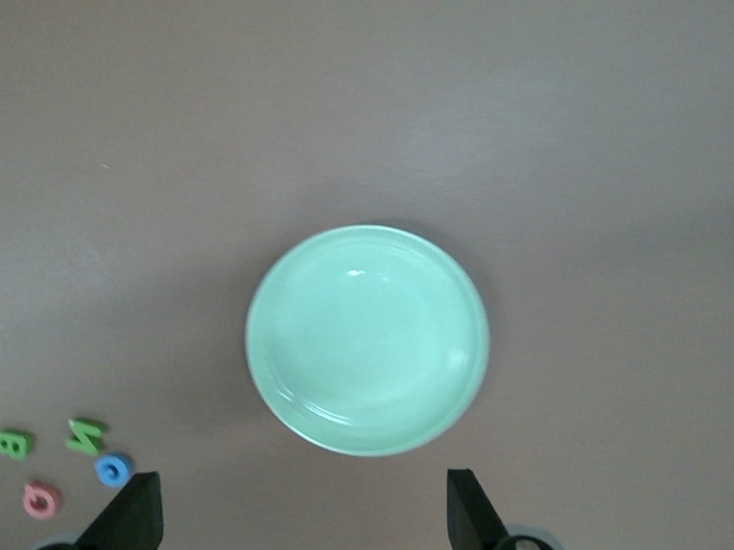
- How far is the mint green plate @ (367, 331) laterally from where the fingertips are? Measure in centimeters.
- 4.1 centimetres to the right
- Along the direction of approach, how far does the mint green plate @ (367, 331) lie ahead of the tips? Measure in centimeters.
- around 26.0 centimetres
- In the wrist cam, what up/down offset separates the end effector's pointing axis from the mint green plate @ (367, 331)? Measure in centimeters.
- 0.5 centimetres up
